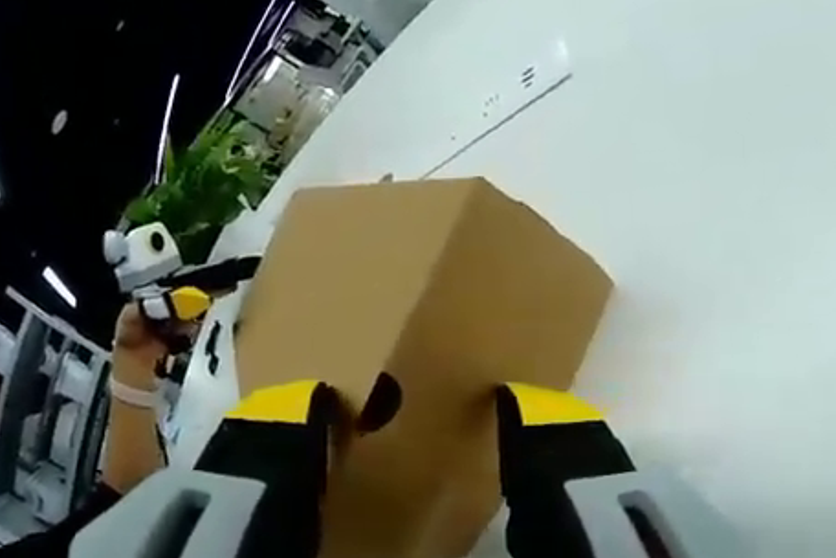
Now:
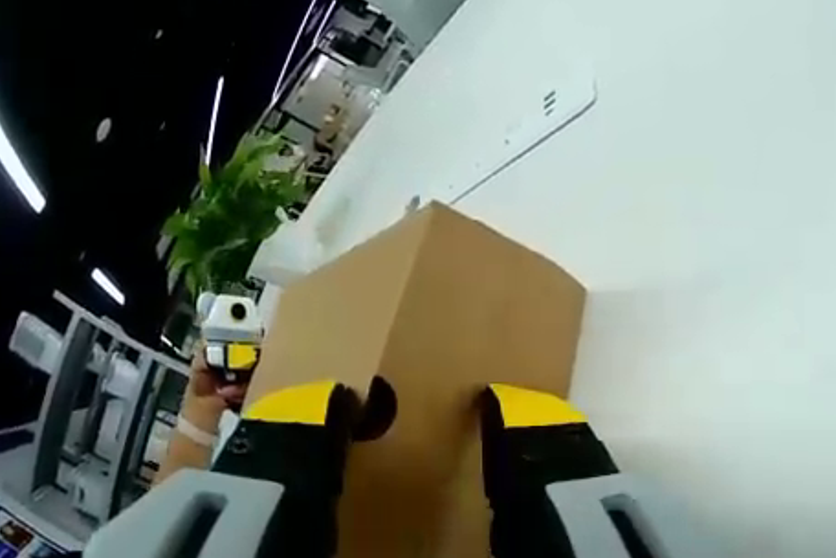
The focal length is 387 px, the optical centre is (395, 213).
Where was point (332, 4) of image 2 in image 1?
[290, 5]
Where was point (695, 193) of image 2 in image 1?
[670, 137]
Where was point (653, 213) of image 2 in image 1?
[633, 157]
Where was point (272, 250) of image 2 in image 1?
[233, 237]
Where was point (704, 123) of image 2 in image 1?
[674, 84]
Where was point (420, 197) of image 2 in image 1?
[393, 174]
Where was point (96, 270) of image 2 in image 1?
[47, 268]
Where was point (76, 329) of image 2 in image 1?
[28, 327]
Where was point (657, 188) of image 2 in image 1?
[634, 137]
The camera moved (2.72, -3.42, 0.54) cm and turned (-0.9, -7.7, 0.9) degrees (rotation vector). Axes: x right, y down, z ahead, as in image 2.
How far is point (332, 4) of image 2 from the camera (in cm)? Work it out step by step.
Match in image 1: (290, 5)
Lens distortion: too large to triangulate
Depth by eye ~ 486.8 cm
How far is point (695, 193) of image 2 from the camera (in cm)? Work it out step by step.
Match in image 1: (670, 137)
Lens distortion: too large to triangulate
Depth by eye ~ 13.0 cm
